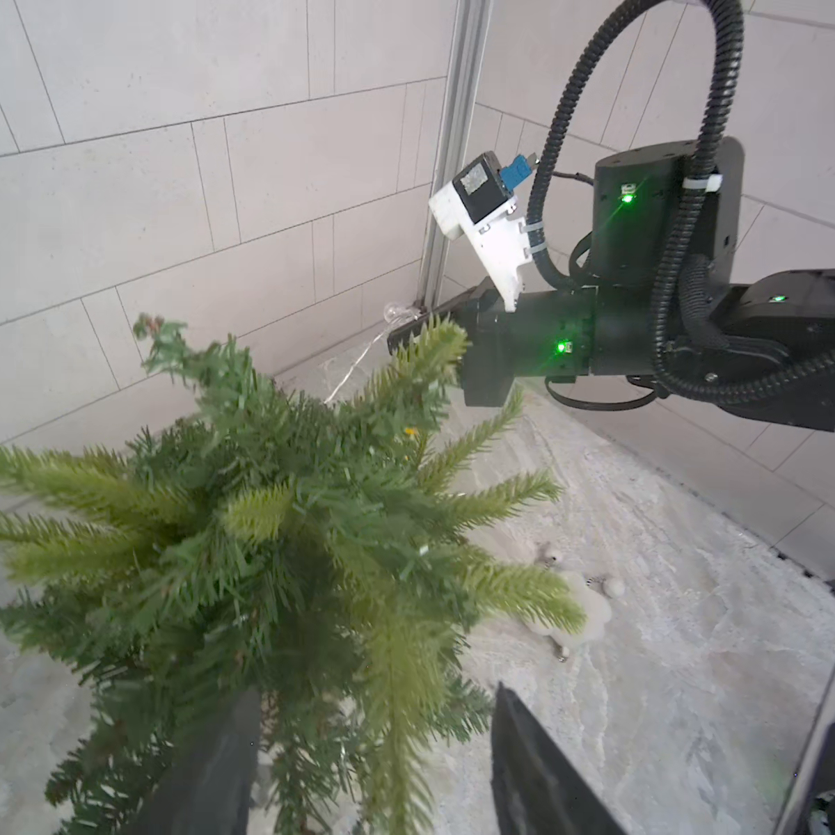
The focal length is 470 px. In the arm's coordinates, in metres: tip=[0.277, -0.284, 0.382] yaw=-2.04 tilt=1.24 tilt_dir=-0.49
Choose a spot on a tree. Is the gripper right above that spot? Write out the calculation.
Tree: pixel (252, 561)
Going straight down, the gripper lands at: (364, 761)
Gap right in the picture ~ -0.048 m
Gap up in the picture ~ 0.074 m
Picture right, in the arm's axes = (cos(yaw), sin(yaw)) = (cos(-2.04), sin(-2.04)) = (-0.452, -0.892)
Picture up, in the arm's axes = (-sin(yaw), cos(yaw)) = (0.892, -0.452)
Move = gap right * picture right + gap up * picture up = -0.048 * (-0.452, -0.892) + 0.074 * (0.892, -0.452) = (0.088, 0.009) m
Goal = tip + move = (0.277, -0.284) + (0.088, 0.009) = (0.365, -0.275) m
Distance to move = sqrt(0.088**2 + 0.009**2) = 0.088 m
Lined up (within 0.02 m)? 0.088 >= 0.02, so no
